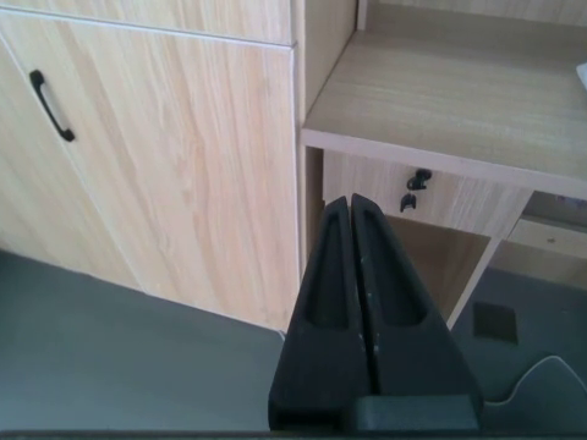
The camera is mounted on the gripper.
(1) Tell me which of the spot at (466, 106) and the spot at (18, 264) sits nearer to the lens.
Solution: The spot at (466, 106)
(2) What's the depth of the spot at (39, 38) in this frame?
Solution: ~53.6 centimetres
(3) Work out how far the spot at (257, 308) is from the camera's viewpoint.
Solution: ~89.9 centimetres
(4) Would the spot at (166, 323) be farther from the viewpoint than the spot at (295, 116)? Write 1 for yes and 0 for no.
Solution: 1
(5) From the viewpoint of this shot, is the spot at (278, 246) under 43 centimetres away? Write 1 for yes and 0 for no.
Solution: 0
